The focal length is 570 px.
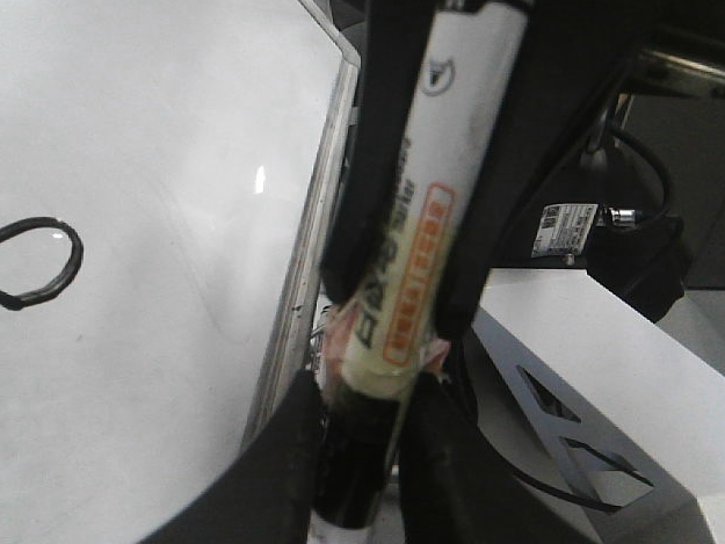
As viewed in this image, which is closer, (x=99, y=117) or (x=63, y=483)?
(x=63, y=483)

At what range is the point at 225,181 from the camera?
28.7cm

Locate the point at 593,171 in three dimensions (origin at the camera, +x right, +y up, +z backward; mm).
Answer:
(170, 74, -419)

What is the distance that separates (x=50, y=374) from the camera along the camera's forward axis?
0.171 m

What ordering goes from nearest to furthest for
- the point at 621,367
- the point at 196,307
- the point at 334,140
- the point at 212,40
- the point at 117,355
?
the point at 117,355 < the point at 196,307 < the point at 212,40 < the point at 334,140 < the point at 621,367

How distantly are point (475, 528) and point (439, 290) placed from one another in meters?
0.048

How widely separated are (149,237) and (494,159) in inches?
6.58

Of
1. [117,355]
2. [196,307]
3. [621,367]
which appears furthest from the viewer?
[621,367]

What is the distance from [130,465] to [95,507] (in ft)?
0.052

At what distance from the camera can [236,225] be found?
10.93 inches

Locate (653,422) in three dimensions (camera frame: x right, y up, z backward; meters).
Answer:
(0.214, -0.111, -0.428)

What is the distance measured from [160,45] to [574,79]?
25.2cm

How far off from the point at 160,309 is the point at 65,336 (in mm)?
40

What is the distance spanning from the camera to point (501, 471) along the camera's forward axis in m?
0.080

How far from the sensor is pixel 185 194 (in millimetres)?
258

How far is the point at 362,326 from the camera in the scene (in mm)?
107

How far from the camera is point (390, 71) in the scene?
10.2 centimetres

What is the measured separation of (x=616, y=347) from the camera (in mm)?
451

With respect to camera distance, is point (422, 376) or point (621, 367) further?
point (621, 367)

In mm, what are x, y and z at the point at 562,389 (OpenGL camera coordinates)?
(154, -90, -445)

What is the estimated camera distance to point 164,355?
0.679 ft

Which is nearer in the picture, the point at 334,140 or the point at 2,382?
the point at 2,382

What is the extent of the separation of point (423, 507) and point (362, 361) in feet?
0.105
